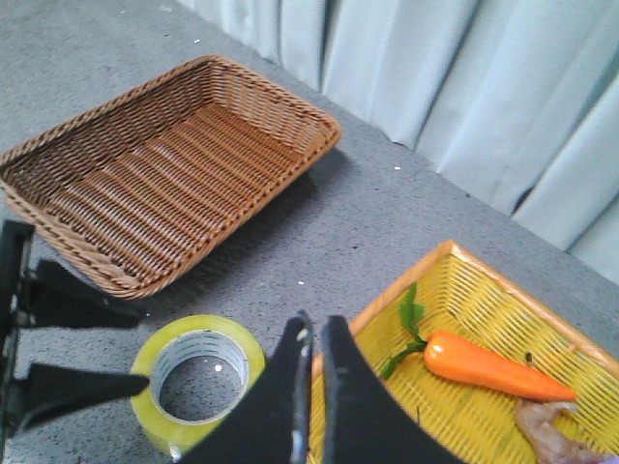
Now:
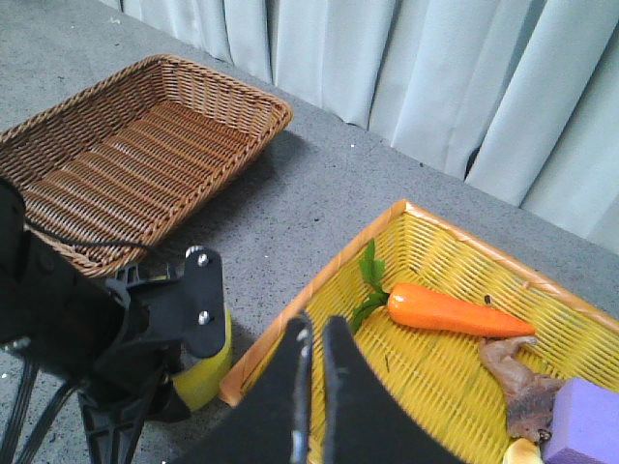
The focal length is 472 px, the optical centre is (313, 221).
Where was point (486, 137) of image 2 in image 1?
[543, 179]
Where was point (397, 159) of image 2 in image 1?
[442, 187]
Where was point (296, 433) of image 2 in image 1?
on the gripper
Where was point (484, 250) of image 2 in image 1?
[531, 307]
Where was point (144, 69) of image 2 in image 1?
[194, 70]
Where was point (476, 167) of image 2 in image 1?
[526, 206]
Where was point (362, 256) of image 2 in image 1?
[403, 300]
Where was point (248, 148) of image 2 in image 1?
[293, 168]
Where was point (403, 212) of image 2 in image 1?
[449, 254]
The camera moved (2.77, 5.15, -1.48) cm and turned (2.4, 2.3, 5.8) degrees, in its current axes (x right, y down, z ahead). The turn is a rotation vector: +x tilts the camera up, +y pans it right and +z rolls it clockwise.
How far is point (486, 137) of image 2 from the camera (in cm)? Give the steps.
In image 1: (543, 179)
Lens distortion: small
With the camera's turn undone = (543, 179) rotated by (-2.4, -2.3, -5.8) degrees = (515, 178)
Shift in y = 178 − 137 = 41 px
Pixels from centre = 178 − 221 = -43 px
Depth = (focal length × move down − pixels from centre × move ahead) ÷ shift = (472 × 5.15 − (-43) × (-1.48)) ÷ 41 = (2430.8 − 63.64) ÷ 41 = 2367.16 ÷ 41 = 57.7 cm
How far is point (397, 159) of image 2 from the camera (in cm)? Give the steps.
In image 1: (442, 187)
Lens distortion: small
With the camera's turn undone = (442, 187) rotated by (-2.4, -2.3, -5.8) degrees = (419, 195)
Shift in y = 195 − 159 = 36 px
Pixels from centre = 195 − 221 = -26 px
Depth = (focal length × move down − pixels from centre × move ahead) ÷ shift = (472 × 5.15 − (-26) × (-1.48)) ÷ 36 = (2430.8 − 38.48) ÷ 36 = 2392.32 ÷ 36 = 66.5 cm
